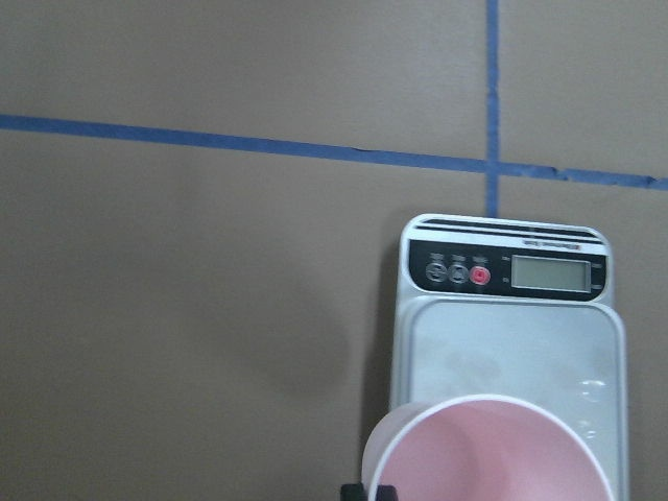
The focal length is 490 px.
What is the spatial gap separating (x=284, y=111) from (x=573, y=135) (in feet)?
0.711

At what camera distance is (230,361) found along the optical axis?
310 mm

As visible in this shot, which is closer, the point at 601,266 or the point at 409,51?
the point at 601,266

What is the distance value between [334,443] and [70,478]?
0.525 feet

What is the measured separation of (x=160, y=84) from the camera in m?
0.329

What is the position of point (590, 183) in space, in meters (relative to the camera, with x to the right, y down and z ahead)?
(0.191, -0.052, 0.362)

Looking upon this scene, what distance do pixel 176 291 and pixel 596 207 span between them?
0.305 meters

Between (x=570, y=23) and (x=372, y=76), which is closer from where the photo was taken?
(x=372, y=76)

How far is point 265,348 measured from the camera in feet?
1.030

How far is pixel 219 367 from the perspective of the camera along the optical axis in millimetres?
308

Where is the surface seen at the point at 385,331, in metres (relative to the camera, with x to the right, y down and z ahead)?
(0.034, 0.052, 0.326)

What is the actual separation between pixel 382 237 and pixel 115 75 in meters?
0.211

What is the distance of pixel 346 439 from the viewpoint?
0.313 meters

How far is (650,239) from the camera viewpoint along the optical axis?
363 millimetres

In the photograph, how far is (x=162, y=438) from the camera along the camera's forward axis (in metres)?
0.298

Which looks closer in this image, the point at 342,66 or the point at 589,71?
the point at 342,66

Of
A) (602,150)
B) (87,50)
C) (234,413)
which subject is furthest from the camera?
(602,150)

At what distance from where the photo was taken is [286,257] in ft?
1.062

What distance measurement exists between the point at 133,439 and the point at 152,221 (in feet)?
0.447

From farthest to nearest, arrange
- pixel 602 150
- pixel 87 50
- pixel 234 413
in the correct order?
1. pixel 602 150
2. pixel 87 50
3. pixel 234 413

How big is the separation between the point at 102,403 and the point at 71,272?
8.4 cm

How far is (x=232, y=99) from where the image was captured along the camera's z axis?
13.17 inches

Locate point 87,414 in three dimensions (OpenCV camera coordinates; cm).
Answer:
(-15.1, 9.8, 29.5)
